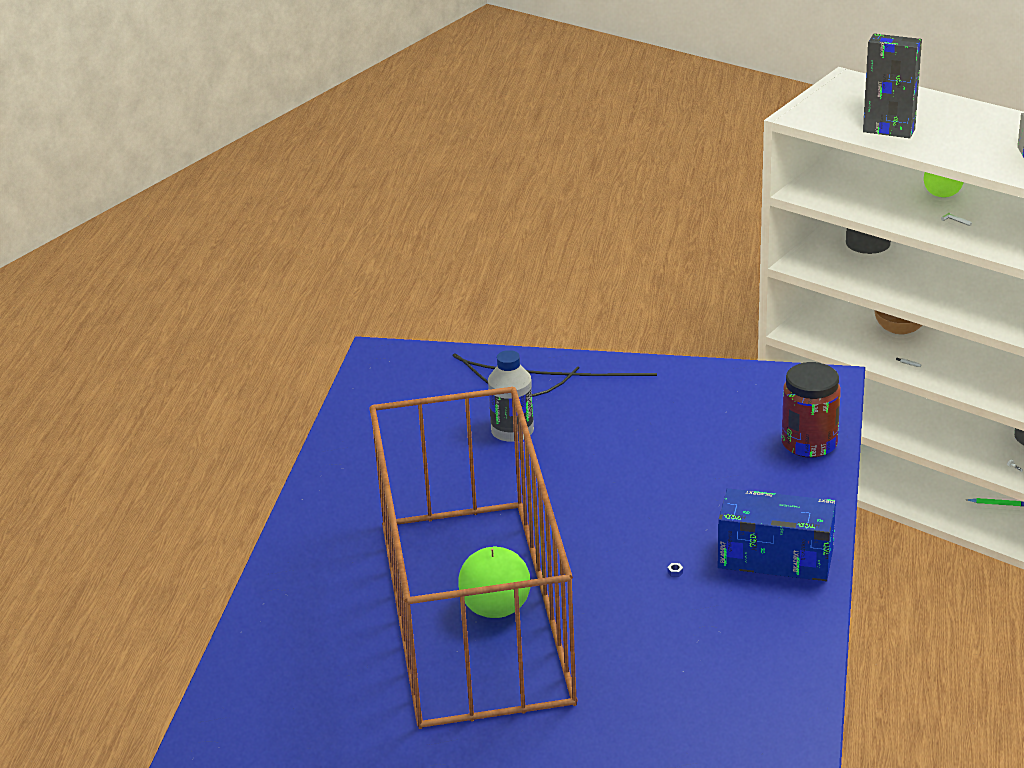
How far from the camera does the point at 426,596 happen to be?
6.449 ft

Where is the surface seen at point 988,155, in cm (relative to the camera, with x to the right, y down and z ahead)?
(85.7, -41.1, 340.8)

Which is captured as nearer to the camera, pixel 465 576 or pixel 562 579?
pixel 562 579

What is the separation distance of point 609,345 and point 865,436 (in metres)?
0.837

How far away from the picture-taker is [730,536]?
2235 mm

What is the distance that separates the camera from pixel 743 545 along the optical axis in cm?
223.8

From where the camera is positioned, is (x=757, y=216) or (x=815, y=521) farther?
(x=757, y=216)

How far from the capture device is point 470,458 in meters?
2.330

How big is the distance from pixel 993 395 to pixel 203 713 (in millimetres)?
1996

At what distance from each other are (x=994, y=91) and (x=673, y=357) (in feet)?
9.530

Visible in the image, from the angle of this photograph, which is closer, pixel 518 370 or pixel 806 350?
pixel 518 370

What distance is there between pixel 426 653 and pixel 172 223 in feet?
10.165

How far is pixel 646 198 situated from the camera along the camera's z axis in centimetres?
505.1

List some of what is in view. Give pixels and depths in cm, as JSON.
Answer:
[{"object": "bottle", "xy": [503, 402], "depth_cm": 247.5}]

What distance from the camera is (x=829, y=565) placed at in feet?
7.374

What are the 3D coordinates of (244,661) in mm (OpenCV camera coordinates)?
(-306, 318, 2169)

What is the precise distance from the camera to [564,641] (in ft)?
6.856

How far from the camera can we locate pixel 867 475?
12.951 ft
